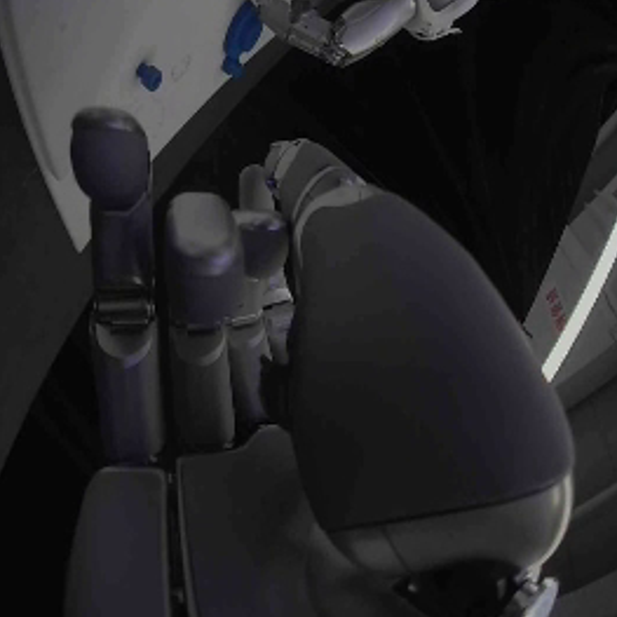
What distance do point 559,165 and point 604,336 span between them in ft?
5.789

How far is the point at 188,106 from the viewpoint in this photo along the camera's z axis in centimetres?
29.8

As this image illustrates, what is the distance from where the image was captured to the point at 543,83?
0.703 m

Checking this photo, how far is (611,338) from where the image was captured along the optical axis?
1755 mm

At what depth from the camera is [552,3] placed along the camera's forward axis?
0.586 metres

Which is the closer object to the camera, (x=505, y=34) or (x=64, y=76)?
(x=64, y=76)

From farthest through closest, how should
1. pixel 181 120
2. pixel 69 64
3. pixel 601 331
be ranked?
pixel 601 331
pixel 181 120
pixel 69 64

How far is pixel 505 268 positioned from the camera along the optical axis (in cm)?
101.5

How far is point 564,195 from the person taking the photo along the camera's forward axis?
2.969 feet

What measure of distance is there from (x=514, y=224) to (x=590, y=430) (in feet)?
6.808

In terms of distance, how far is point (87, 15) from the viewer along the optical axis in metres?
0.098

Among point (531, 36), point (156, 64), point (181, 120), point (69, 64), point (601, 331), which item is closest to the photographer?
point (69, 64)

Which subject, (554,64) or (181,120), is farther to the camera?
(554,64)

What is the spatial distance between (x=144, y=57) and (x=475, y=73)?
897 millimetres

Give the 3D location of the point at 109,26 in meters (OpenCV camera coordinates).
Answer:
(-0.106, -0.108, 0.116)

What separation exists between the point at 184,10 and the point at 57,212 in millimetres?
150

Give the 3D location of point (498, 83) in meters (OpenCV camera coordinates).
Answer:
(0.561, -0.514, 0.712)

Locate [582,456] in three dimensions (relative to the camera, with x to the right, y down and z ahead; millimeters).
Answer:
(2094, 1056, 1843)

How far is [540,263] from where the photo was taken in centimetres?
102.7

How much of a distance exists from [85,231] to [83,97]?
0.129 meters

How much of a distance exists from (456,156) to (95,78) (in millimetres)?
924

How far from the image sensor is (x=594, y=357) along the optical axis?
73.20 inches

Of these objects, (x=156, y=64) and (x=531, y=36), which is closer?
(x=156, y=64)
